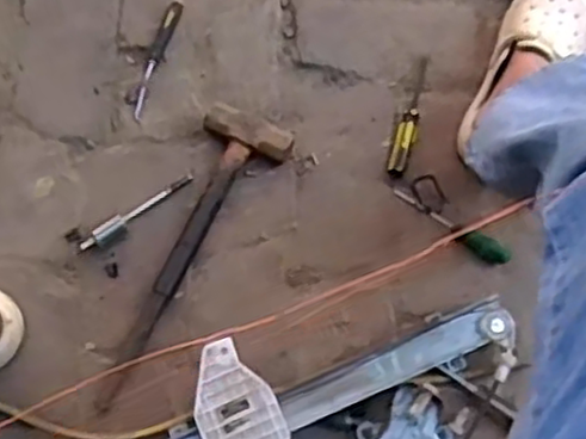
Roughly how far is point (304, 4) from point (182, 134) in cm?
22.8

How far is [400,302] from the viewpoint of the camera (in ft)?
3.154

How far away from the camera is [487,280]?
0.965m

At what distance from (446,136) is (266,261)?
0.872 ft

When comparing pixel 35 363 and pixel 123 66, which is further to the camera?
pixel 123 66

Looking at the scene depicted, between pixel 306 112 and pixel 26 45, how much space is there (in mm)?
345

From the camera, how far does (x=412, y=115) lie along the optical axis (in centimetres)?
101.0

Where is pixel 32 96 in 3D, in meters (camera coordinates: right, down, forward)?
(-0.307, -0.146, 0.979)

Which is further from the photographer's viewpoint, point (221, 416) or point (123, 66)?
point (123, 66)

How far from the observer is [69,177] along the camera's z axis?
0.958 m

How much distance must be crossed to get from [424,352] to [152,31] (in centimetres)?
49.9

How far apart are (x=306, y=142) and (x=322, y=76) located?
0.088 metres

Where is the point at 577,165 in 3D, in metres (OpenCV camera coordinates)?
(0.209, -0.040, 0.623)

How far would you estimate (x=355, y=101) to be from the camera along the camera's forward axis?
3.329ft

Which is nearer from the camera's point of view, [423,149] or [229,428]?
[229,428]

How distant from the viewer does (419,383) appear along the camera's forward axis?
89.5 cm

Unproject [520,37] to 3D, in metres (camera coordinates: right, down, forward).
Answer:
(0.255, -0.204, 0.947)

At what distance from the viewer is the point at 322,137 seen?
1.001 m

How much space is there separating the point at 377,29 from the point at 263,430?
504 millimetres

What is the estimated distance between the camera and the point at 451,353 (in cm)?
91.2

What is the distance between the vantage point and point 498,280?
0.963 metres
